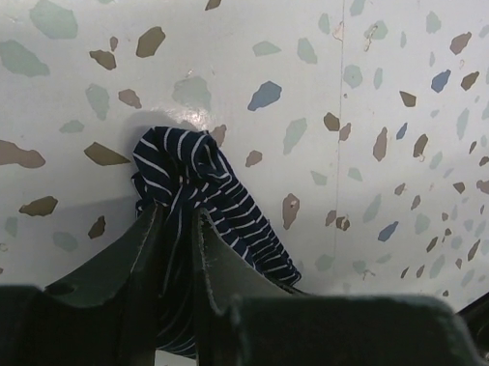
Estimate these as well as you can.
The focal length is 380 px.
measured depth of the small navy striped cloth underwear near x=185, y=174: 0.15 metres
